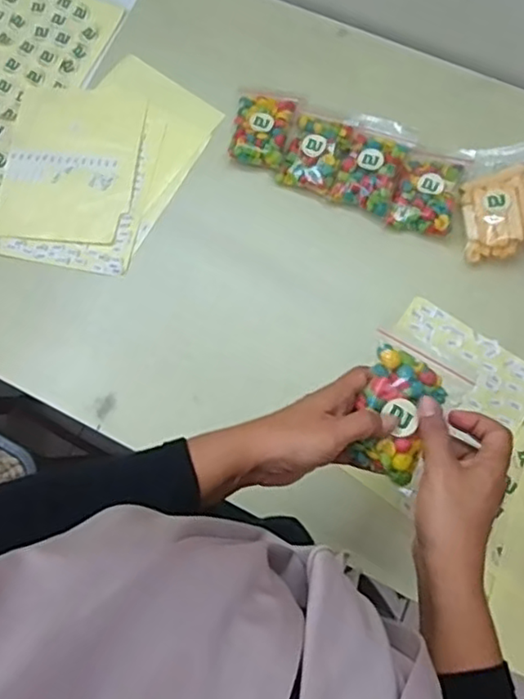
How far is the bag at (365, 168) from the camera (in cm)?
73.1
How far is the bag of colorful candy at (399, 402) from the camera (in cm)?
50.1
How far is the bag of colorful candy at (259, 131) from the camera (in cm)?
75.0
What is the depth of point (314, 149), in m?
0.729
